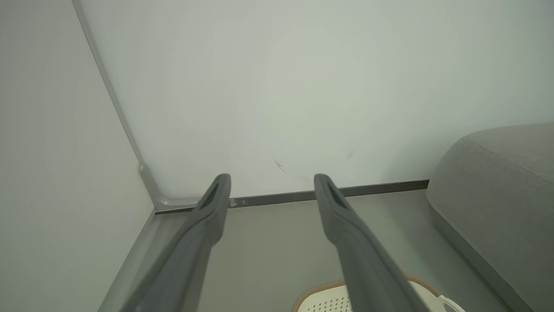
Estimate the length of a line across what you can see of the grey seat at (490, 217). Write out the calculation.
Actual span ≈ 38.4 cm
Endpoints: (490, 129), (490, 283)
Span in pixels = 283 − 129 = 154 px
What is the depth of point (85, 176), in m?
0.512
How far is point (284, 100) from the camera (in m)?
0.685
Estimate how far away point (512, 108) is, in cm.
71.6
